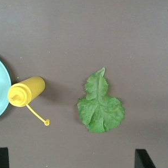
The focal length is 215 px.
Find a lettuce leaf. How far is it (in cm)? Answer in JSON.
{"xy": [100, 104], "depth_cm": 55.2}
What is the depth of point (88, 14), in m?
0.535
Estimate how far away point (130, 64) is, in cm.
55.0
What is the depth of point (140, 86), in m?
0.557
